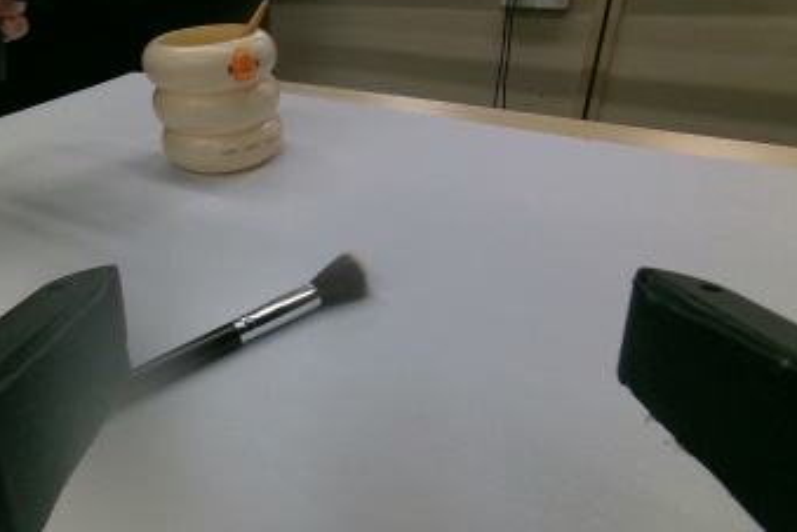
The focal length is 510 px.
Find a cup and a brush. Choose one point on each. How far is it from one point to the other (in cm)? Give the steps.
Cup: at (208, 64), depth ≈ 35.8 cm
Brush: at (339, 286), depth ≈ 26.4 cm
Gap in the image plane ≈ 17.3 cm
Depth gap = 35.8 - 26.4 = 9.4 cm
Total distance = √(gap in the image plane² + depth gap²) = √(17.3² + 9.4²) = 19.7 cm
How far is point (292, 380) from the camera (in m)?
0.227
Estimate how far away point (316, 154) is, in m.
0.431
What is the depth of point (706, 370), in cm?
7.5
